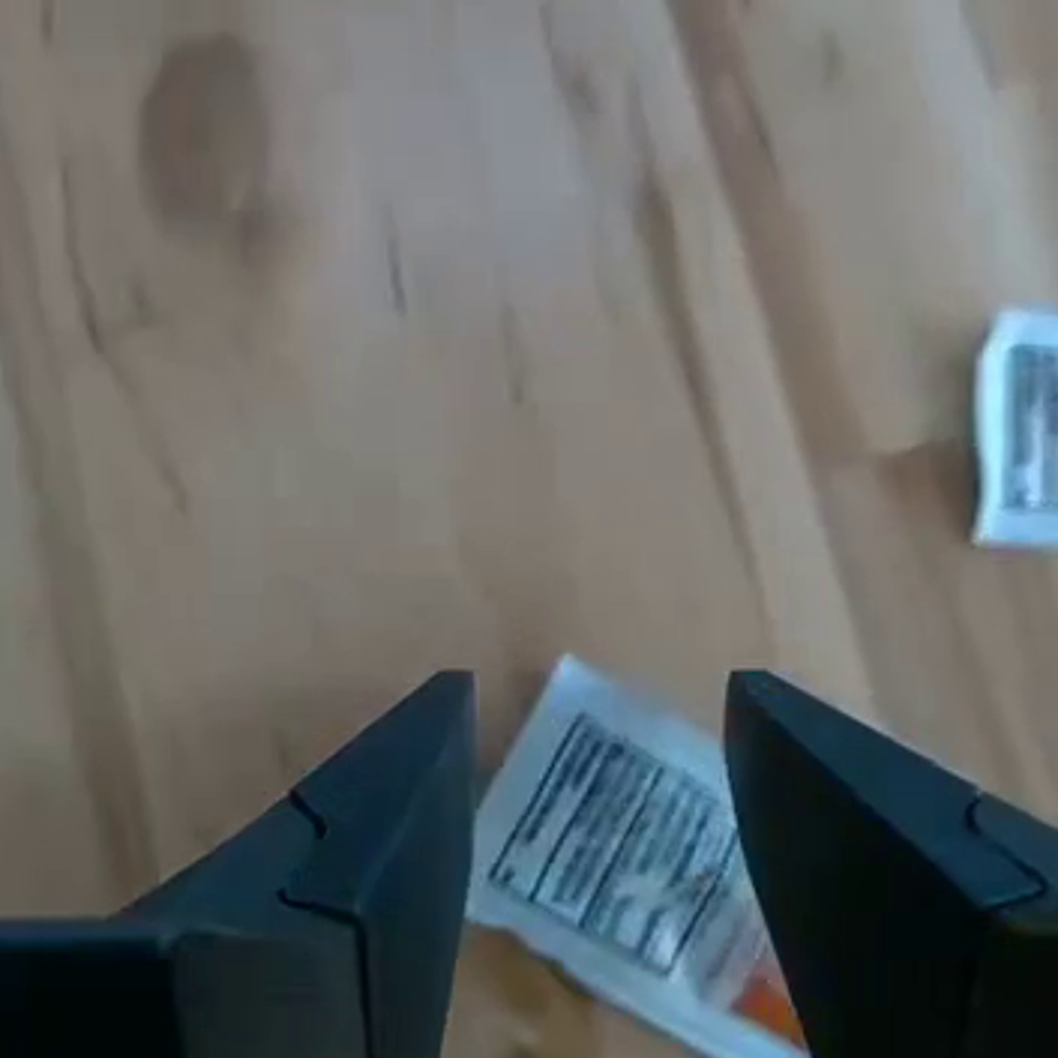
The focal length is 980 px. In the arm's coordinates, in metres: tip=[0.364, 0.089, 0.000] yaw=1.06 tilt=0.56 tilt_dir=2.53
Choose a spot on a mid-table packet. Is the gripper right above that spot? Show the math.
Mid-table packet: at (630, 855)
Going straight down, the gripper lands at: (599, 710)
Offset right in the image ≈ 0.004 m
Offset up in the image ≈ -0.018 m
Image right, in the arm's axes = (cos(yaw), sin(yaw)) = (cos(1.06), sin(1.06)) = (0.489, 0.872)
Image up, in the arm's axes = (-sin(yaw), cos(yaw)) = (-0.872, 0.489)
Move = offset right × image right + offset up × image up = 0.004 × (0.489, 0.872) + (-0.018) × (-0.872, 0.489) = (0.018, -0.005) m
Target = tip + move = (0.364, 0.089) + (0.018, -0.005) = (0.382, 0.084) m
Length of the move = √(0.018² + (-0.005)²) = 0.019 m
Lined up (within 0.02 m)? 0.019 < 0.02, so yes
